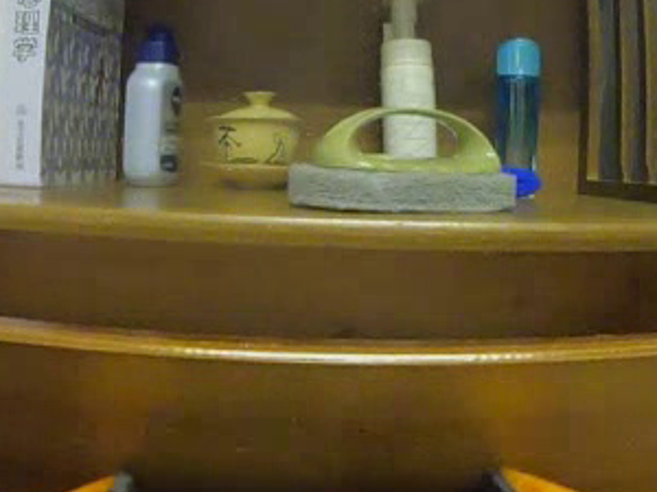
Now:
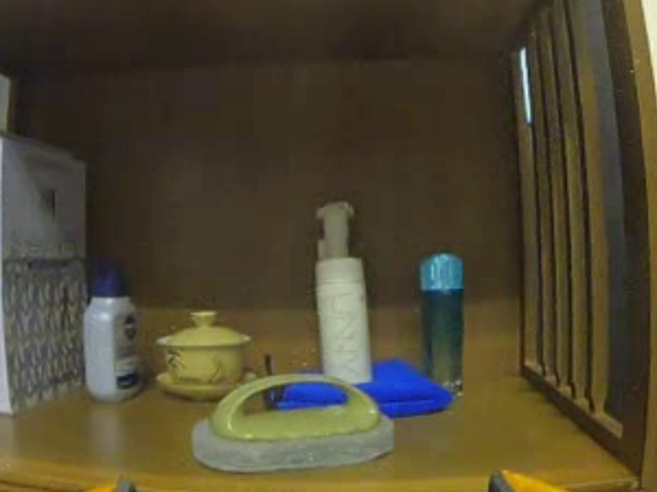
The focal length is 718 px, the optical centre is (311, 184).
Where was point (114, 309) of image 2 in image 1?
[162, 77]
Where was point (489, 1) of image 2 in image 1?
out of view
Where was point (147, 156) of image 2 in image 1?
out of view
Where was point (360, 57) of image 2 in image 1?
out of view
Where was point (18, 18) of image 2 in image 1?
out of view
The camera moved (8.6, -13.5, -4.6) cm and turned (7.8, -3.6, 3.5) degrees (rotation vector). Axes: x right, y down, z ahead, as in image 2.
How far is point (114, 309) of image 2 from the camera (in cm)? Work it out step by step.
In image 1: (162, 77)
Lens distortion: too large to triangulate
Estimated depth ≈ 59.1 cm
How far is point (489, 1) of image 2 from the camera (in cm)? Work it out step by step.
In image 1: out of view, so can't triangulate
Estimated depth ≈ 56.2 cm
